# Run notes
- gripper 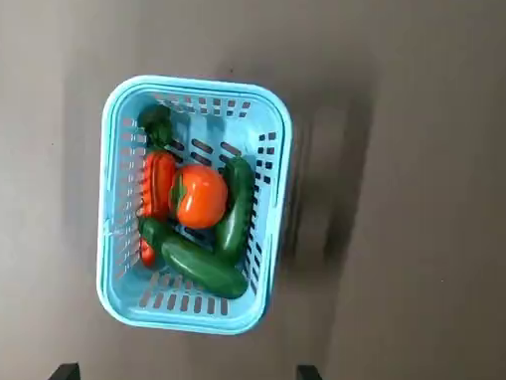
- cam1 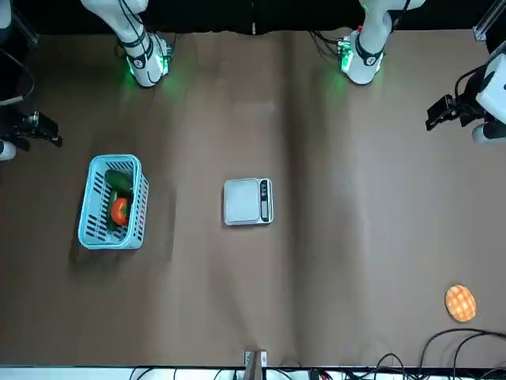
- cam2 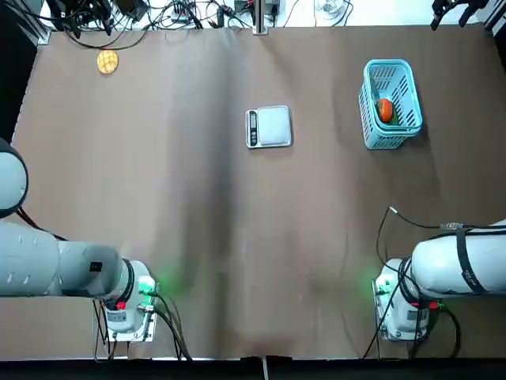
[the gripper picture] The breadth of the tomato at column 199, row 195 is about 7.7 centimeters.
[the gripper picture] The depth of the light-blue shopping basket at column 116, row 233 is 45.0 centimeters.
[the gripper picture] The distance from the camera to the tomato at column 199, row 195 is 47.8 centimeters.
